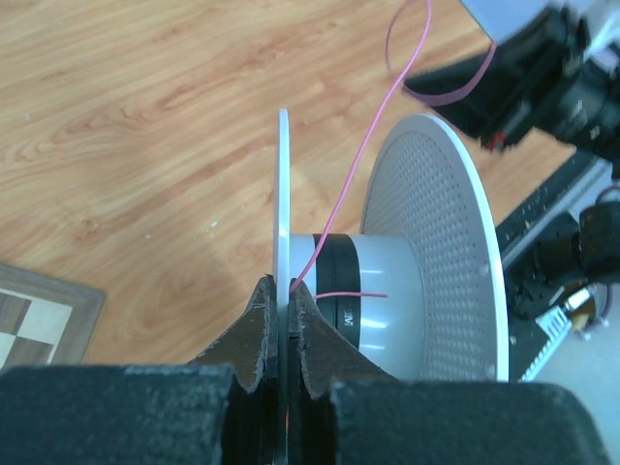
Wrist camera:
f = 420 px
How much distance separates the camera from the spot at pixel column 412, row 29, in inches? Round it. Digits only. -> 26
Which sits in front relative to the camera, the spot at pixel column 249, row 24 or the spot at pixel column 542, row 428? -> spot at pixel column 542, row 428
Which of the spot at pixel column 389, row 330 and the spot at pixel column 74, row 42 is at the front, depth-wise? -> spot at pixel column 389, row 330
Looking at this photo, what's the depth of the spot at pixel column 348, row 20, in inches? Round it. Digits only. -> 24
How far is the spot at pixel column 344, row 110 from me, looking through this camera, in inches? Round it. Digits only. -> 22
